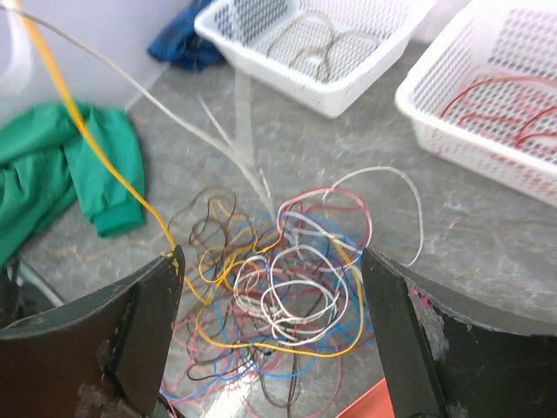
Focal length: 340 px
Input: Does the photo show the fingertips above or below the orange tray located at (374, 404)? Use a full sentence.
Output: In the photo, the fingertips are above the orange tray located at (374, 404).
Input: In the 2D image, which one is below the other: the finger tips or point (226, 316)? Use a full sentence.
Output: Point (226, 316) appears below the finger tips in the 2D image.
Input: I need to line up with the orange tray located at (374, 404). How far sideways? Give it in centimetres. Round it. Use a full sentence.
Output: The left-right offset of the orange tray located at (374, 404) with respect to the end effector is 11 centimetres right.
